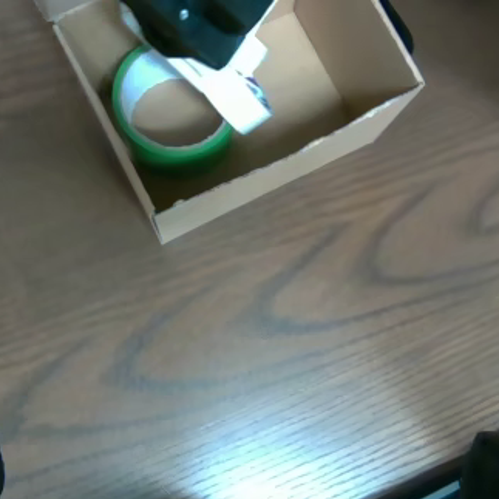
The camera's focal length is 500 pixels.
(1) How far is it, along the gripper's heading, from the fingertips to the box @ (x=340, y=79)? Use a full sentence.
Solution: The along-axis distance from the fingertips to the box works out to 36.0 cm.
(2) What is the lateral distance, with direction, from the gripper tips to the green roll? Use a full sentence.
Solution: With respect to the gripper tips, the lateral displacement of the green roll is 6.4 cm left.
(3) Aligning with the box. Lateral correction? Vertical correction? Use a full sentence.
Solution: To aim the arm at the box, jog it 8.9 cm right and 3.9 cm up.
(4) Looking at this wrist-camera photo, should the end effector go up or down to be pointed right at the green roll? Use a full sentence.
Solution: For the fingers to point right at the green roll, the wrist-cam view says move up.
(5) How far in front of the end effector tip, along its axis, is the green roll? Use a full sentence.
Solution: The along-axis distance from the fingertips to the green roll works out to 33.4 cm.
